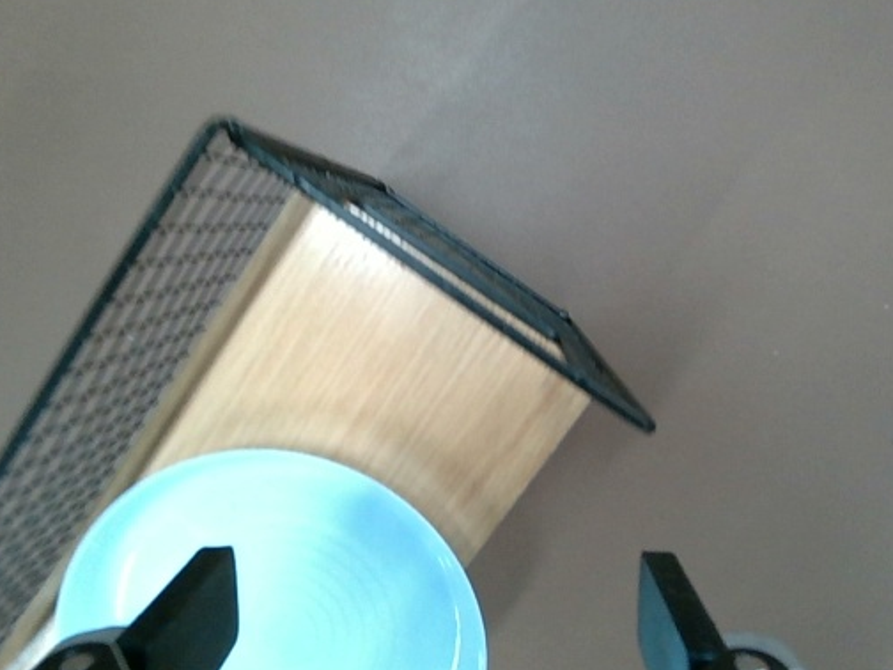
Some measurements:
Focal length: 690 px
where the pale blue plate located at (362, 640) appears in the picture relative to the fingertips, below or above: Below.
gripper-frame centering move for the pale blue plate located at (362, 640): Left 5 centimeters, down 10 centimeters.
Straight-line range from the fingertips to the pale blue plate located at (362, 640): 18 centimeters.
